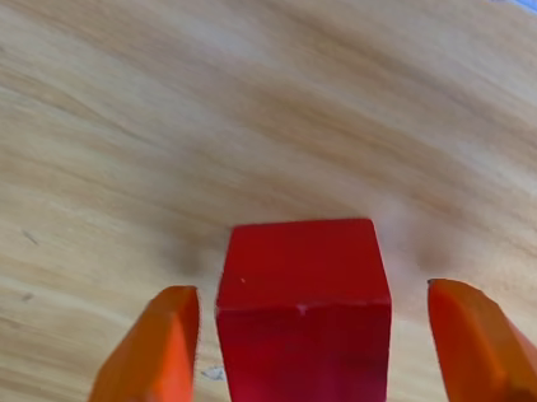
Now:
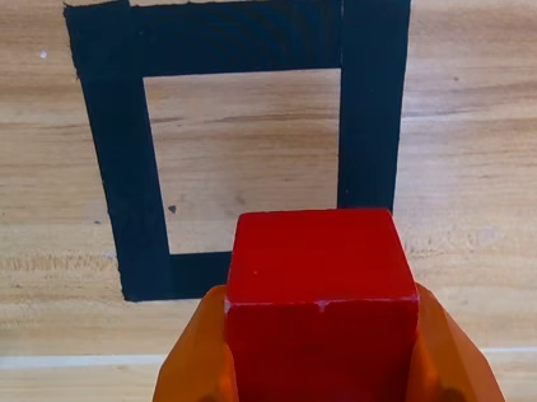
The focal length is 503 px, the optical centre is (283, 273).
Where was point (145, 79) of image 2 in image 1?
out of view
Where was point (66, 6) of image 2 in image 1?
out of view
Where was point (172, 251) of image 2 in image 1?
out of view
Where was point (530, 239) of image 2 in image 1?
out of view
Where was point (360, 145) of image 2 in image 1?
out of view
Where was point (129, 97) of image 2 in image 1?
out of view
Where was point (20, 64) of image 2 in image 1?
out of view
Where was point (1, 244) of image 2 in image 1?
out of view
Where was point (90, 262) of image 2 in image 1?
out of view
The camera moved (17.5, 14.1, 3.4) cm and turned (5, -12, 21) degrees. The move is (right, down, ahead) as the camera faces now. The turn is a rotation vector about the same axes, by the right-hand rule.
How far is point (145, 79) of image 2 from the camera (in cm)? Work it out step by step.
Match in image 1: out of view, so can't triangulate
Estimated depth ≈ 15.7 cm
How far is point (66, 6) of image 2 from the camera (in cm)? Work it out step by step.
Match in image 1: out of view, so can't triangulate
Estimated depth ≈ 14.7 cm
